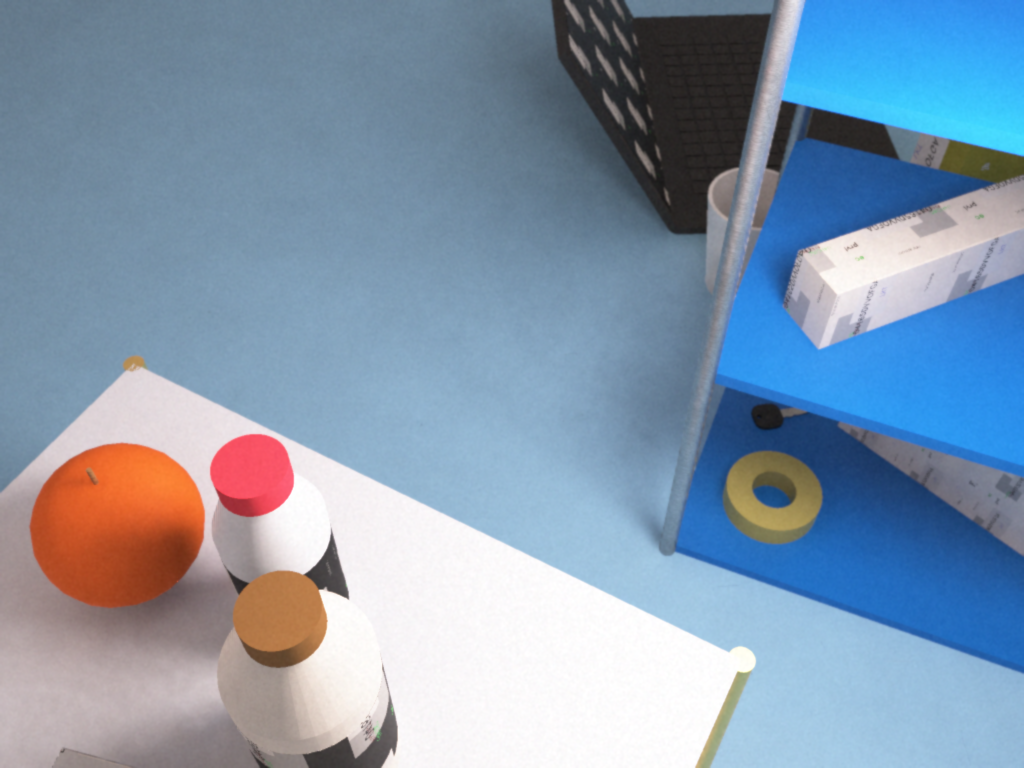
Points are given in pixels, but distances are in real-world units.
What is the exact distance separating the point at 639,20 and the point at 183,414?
80.1 cm

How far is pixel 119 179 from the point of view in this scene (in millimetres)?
1013

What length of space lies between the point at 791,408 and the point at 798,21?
0.447m

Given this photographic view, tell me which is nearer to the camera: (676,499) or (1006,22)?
(1006,22)

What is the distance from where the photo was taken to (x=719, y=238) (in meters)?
0.848

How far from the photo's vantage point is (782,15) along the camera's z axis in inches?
16.16

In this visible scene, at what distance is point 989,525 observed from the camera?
0.742 metres

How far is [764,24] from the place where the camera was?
1157 millimetres

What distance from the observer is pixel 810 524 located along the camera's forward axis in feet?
2.421

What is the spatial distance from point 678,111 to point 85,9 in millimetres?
706

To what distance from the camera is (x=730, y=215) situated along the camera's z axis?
497mm

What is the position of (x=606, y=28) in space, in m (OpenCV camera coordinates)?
(0.091, -0.342, 0.990)

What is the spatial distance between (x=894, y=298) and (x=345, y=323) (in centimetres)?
47.1

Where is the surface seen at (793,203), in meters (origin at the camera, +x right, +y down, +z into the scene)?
(0.186, -0.119, 0.680)

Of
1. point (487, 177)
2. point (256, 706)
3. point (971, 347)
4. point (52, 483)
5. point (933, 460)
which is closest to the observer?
point (256, 706)

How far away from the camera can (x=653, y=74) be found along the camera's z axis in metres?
1.098

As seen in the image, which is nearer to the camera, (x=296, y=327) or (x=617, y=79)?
(x=296, y=327)
